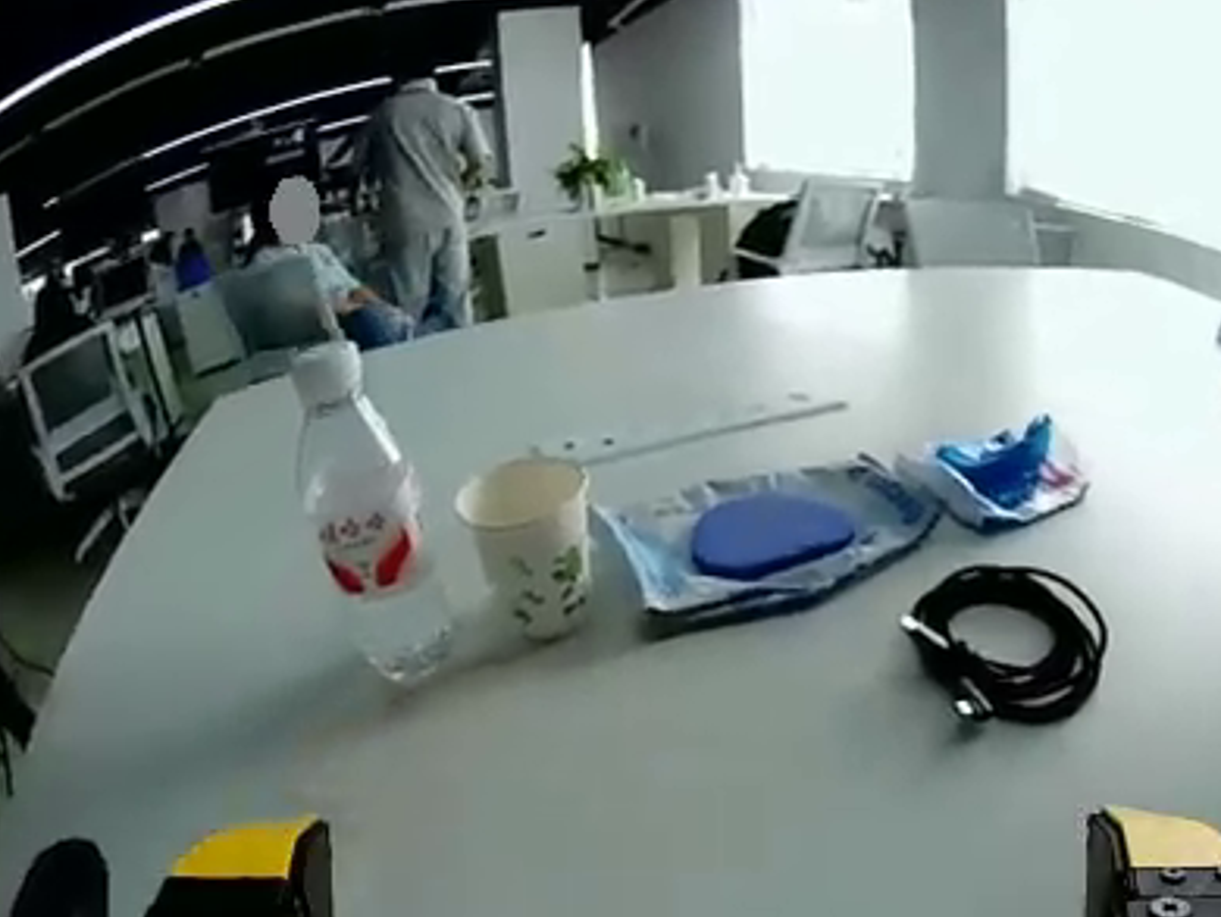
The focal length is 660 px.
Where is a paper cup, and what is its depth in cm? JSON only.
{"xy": [533, 546], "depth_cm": 31.2}
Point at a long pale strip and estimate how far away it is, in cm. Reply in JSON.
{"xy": [671, 430], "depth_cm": 58.0}
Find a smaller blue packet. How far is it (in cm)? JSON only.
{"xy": [997, 474], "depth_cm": 45.1}
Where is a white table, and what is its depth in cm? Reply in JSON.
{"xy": [655, 874], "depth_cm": 23.4}
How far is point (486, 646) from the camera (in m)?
0.35
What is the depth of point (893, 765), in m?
0.27
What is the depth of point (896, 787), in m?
0.26
